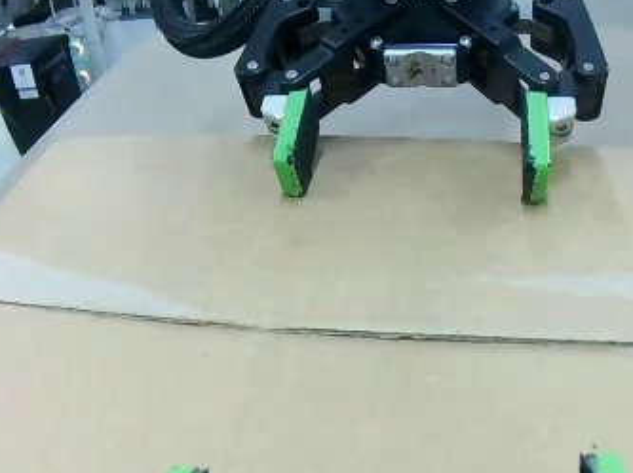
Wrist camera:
Q: hey which is further back, pixel (219, 306) or pixel (274, 202)
A: Pixel (274, 202)
Q: Let me know the depth of pixel (381, 462).
A: ~16.6 cm
Q: If you measured from the camera, would pixel (535, 143) or pixel (54, 401) be closer?
A: Pixel (54, 401)
